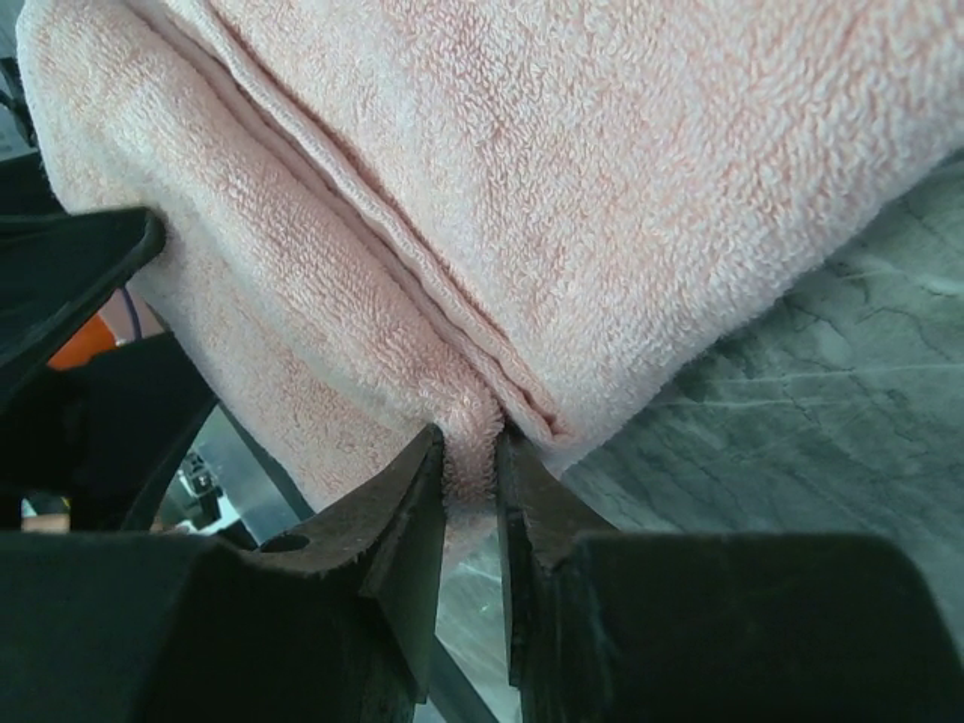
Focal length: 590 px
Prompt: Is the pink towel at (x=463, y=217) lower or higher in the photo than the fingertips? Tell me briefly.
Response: The pink towel at (x=463, y=217) is higher in the photo.

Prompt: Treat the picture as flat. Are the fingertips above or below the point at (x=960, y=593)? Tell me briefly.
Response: The fingertips appear above the point at (x=960, y=593) in the picture.

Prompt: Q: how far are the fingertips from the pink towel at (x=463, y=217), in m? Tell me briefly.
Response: Around 0.06 m to the pink towel at (x=463, y=217).

